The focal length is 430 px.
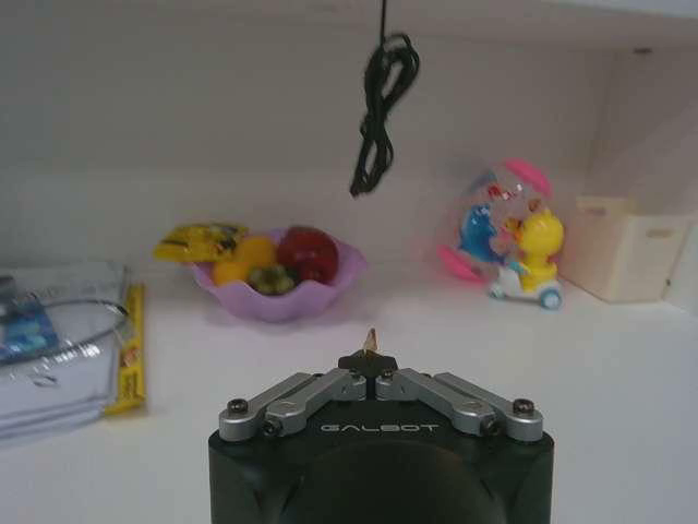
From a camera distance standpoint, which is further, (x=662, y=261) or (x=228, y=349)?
(x=662, y=261)

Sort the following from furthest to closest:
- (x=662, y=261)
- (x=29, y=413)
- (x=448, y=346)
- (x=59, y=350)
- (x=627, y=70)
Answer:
(x=627, y=70)
(x=662, y=261)
(x=448, y=346)
(x=59, y=350)
(x=29, y=413)

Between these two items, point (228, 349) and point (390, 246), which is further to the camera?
point (390, 246)

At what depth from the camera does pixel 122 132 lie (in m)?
0.528

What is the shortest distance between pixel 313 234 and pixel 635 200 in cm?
48.2

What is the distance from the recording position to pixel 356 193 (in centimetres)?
41.0

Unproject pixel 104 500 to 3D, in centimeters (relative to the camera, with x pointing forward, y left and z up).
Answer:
(25.8, 14.7, -14.4)

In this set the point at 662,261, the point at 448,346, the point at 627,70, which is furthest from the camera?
the point at 627,70

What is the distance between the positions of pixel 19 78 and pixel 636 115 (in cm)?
81.0

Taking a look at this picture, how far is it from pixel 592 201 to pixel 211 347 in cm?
57.0

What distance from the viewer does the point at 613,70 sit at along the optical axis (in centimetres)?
65.1

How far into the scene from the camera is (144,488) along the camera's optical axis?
267 millimetres

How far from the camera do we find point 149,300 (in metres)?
0.509

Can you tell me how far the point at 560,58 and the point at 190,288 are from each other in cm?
62.3

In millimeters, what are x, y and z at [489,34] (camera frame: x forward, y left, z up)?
(525, -179, 286)

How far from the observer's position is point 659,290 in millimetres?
570

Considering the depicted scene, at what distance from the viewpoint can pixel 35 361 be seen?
0.359 meters

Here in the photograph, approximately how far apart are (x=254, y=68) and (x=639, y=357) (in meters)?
0.555

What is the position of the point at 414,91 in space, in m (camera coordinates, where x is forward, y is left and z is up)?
(0.597, -0.099, 0.244)

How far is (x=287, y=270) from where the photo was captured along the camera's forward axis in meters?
0.467

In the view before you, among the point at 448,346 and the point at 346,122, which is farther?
the point at 346,122

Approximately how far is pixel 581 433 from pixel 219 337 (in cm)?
33.8

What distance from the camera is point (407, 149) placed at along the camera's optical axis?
62.5 cm
